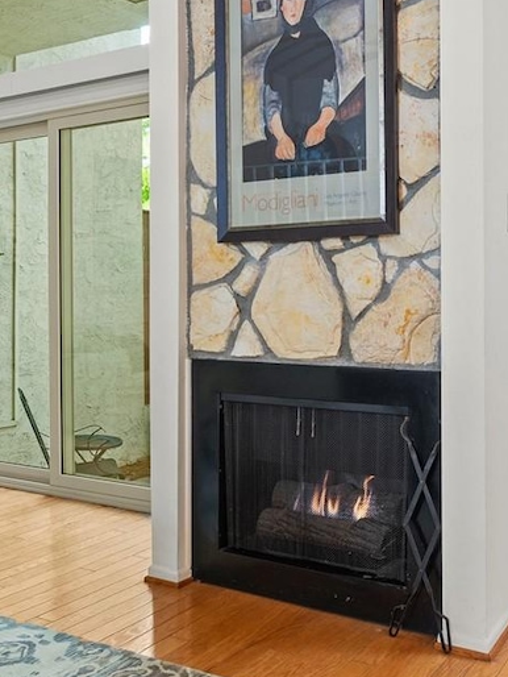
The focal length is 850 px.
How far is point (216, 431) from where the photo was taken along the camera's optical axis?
117 inches

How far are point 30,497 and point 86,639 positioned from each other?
1.89 metres

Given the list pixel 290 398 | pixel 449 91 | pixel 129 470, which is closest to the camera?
pixel 449 91

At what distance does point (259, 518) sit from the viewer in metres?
2.92

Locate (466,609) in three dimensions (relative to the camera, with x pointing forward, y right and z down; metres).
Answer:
(2.44, 0.59, 0.75)

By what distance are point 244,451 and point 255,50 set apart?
1351 mm

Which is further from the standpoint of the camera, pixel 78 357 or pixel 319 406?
pixel 78 357

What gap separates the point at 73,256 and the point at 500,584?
2544mm

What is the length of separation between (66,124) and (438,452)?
8.45ft

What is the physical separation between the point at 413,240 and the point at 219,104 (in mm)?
848

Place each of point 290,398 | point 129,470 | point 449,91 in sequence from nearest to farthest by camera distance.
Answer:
1. point 449,91
2. point 290,398
3. point 129,470

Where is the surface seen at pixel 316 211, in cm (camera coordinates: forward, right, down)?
(270, 20, -41)

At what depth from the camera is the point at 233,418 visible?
2.96m

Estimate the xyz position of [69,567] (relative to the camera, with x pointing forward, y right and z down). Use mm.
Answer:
(3239, -678, 833)

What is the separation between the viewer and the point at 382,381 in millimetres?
2599

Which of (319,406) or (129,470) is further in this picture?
(129,470)

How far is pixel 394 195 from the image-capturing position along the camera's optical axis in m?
2.54

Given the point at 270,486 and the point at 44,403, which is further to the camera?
the point at 44,403

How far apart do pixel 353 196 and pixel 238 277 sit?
510 mm

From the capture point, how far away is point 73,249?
417 cm

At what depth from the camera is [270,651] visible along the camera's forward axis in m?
2.47

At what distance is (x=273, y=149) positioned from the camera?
2.77 m

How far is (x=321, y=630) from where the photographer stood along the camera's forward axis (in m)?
2.61
